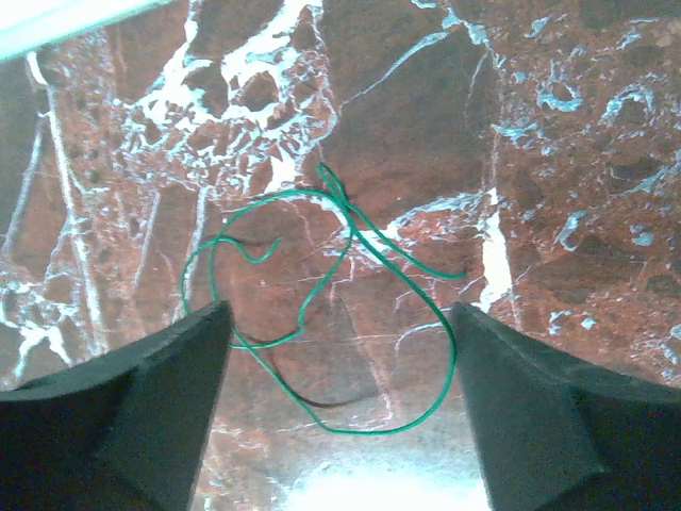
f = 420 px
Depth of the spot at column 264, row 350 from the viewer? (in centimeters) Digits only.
23.6
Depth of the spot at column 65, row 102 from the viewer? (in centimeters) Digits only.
29.4
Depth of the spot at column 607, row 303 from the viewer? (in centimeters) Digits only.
16.2
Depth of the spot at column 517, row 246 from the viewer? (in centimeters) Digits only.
17.5
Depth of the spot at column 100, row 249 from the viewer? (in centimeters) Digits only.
29.1
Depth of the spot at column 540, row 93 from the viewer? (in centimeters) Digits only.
16.6
